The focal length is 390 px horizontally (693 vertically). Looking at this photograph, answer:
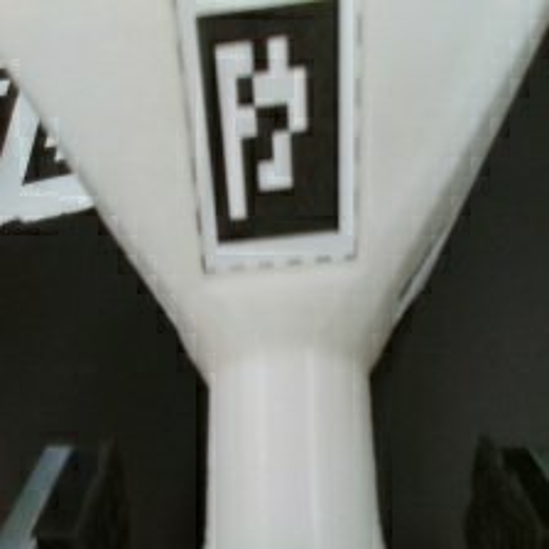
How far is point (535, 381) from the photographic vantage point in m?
0.114

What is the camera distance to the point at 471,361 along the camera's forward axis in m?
0.118

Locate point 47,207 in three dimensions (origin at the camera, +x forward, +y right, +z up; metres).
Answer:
(0.153, -0.091, 0.014)

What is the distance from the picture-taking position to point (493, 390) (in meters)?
0.114

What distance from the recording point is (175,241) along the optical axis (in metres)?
0.063

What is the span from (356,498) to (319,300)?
0.80 inches

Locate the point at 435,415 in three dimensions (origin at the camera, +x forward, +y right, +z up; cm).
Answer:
(11.3, 4.6, -2.4)

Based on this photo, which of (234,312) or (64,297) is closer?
(234,312)

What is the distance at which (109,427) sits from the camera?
0.120m

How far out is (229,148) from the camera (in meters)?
0.058

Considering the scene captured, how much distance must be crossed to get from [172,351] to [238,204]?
75 mm

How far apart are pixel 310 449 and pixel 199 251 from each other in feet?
0.087

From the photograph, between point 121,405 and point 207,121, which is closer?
point 207,121

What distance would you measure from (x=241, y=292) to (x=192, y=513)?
6.0cm

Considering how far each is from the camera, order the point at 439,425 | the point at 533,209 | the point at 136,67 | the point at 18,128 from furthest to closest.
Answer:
the point at 18,128
the point at 533,209
the point at 439,425
the point at 136,67

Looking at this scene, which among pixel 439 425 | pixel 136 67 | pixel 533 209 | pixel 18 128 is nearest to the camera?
pixel 136 67

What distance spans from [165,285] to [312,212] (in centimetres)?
2.7

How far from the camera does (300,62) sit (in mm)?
54

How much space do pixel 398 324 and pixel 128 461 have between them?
8.6 centimetres

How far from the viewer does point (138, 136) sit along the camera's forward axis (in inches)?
2.29

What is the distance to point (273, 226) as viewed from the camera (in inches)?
2.43

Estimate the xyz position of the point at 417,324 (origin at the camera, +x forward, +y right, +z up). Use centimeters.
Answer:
(12.3, 4.4, -1.0)
